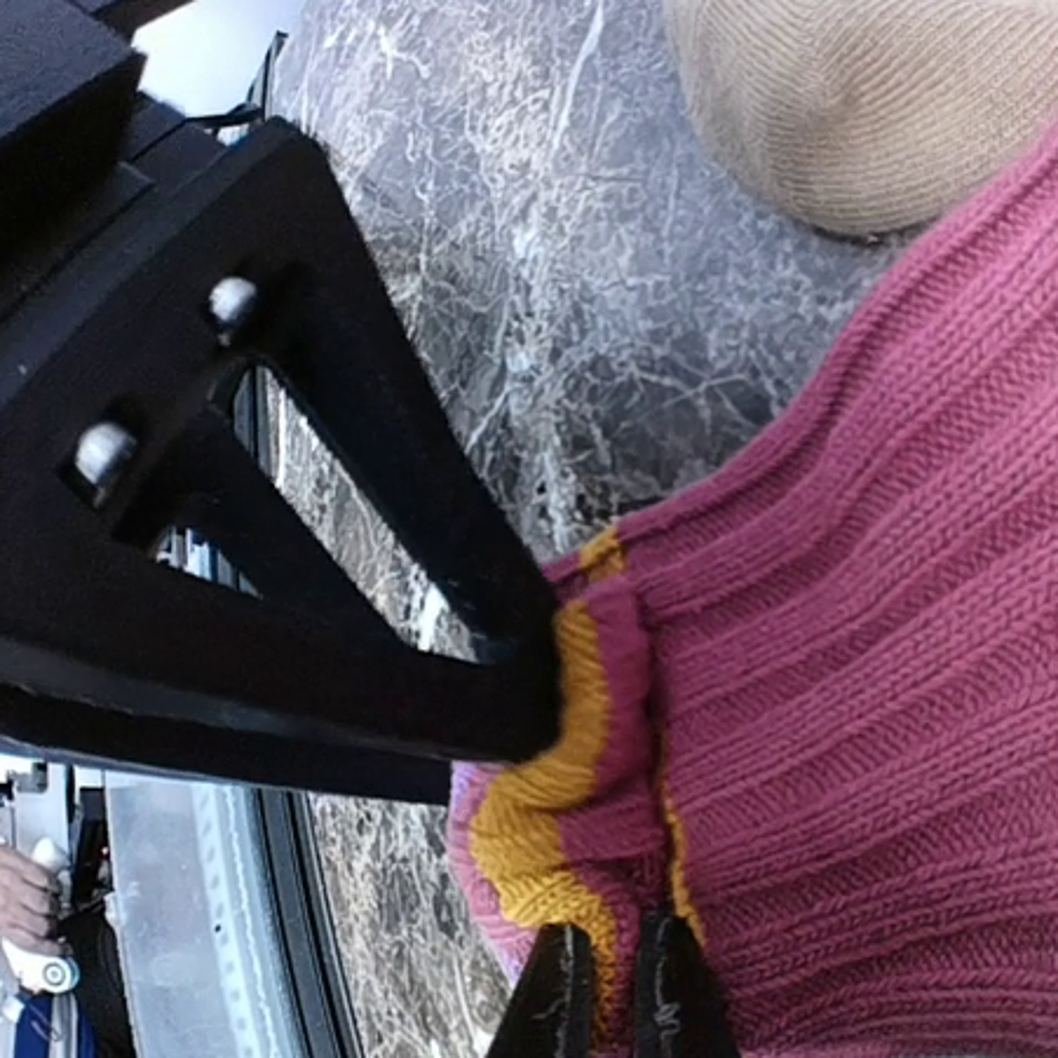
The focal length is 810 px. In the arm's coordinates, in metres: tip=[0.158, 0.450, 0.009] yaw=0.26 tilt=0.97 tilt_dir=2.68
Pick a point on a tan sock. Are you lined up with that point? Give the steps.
Tan sock: at (862, 104)
Spot straight below the gripper: (626, 951)
Gap right in the image ~ 0.041 m
Gap up in the image ~ 0.096 m
Image right, in the arm's axes = (cos(yaw), sin(yaw)) = (cos(0.26), sin(0.26)) = (0.966, 0.257)
Image up, in the arm's axes = (-sin(yaw), cos(yaw)) = (-0.257, 0.966)
Move = gap right * image right + gap up * image up = 0.041 * (0.966, 0.257) + 0.096 * (-0.257, 0.966) = (0.015, 0.103) m
Goal = tip + move = (0.158, 0.450) + (0.015, 0.103) = (0.173, 0.553) m
Length of the move = sqrt(0.015**2 + 0.103**2) = 0.104 m
Lined up (within 0.02 m)? 0.104 >= 0.02, so no
